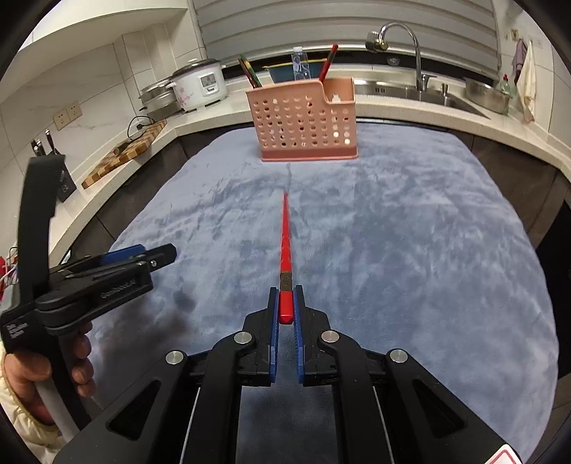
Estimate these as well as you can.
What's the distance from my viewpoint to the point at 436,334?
14.3 cm

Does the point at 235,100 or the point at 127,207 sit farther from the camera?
the point at 235,100

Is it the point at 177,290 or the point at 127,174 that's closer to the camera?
the point at 177,290

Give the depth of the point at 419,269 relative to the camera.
18.9 cm

